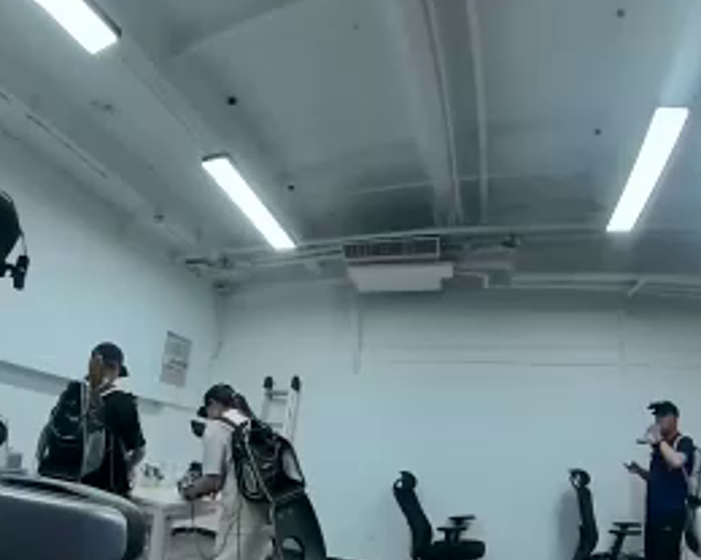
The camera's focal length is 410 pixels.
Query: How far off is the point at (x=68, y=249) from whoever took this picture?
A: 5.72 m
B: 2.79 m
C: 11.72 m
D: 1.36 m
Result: B
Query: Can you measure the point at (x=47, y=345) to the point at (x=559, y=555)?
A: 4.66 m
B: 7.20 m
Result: A
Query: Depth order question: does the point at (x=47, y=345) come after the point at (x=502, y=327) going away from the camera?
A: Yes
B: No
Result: B
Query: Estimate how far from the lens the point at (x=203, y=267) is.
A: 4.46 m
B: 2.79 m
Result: A
